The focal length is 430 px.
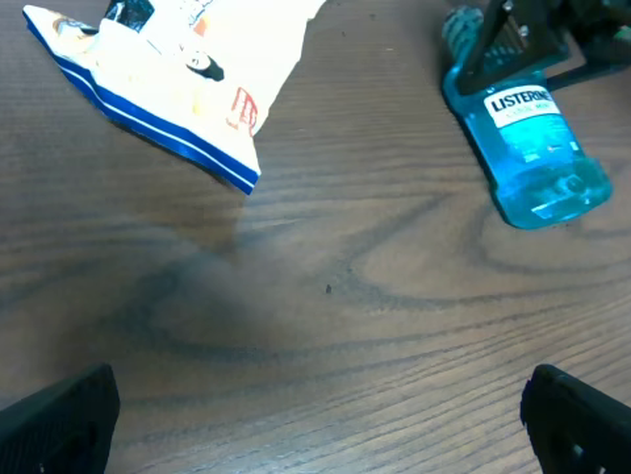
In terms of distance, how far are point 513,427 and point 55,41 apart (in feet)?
1.026

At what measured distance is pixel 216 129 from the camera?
20.6cm

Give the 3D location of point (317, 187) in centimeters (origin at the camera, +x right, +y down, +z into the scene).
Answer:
(0.1, -3.0, 26.2)

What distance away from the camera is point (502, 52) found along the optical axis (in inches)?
10.87

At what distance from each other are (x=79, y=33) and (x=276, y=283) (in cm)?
15.7

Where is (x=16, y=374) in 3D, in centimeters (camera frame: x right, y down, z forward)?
(-12.8, 5.9, 18.2)

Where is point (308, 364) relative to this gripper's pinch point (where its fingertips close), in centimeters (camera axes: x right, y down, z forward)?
(-0.4, 3.1, 12.4)

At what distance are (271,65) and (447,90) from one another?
0.145 metres

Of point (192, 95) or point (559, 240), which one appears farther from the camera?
point (559, 240)

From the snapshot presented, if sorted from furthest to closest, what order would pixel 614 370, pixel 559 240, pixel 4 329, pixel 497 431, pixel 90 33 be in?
pixel 559 240, pixel 614 370, pixel 497 431, pixel 90 33, pixel 4 329

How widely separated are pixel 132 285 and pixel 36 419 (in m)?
0.143

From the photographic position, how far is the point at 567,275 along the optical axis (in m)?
0.293

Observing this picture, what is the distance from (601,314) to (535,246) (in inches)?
2.49

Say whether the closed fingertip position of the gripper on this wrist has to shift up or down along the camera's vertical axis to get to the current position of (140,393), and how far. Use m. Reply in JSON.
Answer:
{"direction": "down", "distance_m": 0.037}

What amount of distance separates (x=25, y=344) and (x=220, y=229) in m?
0.102

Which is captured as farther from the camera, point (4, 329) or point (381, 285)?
point (381, 285)

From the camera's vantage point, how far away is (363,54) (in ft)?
1.041

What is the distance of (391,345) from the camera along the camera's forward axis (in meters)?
0.236

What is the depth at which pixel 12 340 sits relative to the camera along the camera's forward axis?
186mm

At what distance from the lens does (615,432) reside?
0.219 ft

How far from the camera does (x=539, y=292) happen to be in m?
0.280

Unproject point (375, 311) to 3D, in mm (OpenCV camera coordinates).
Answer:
(34, 42, 241)

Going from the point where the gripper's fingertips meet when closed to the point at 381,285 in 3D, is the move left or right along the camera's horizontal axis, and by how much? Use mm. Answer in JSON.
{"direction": "right", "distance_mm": 39}

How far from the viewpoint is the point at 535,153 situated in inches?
10.74

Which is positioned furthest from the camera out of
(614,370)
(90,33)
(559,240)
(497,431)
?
(559,240)

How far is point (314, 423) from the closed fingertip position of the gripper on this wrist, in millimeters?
128

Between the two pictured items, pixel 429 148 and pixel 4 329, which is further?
pixel 429 148
